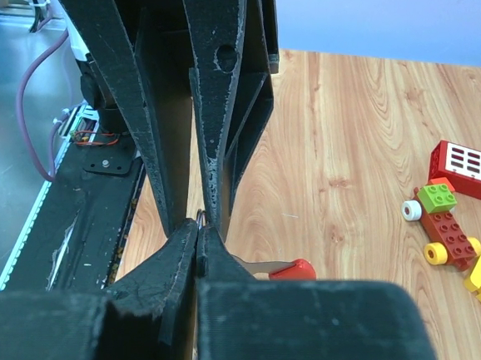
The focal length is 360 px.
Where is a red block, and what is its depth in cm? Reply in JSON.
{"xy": [475, 170], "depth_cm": 50.0}
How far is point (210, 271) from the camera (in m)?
0.091
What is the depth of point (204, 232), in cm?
12.9
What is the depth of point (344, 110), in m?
0.614
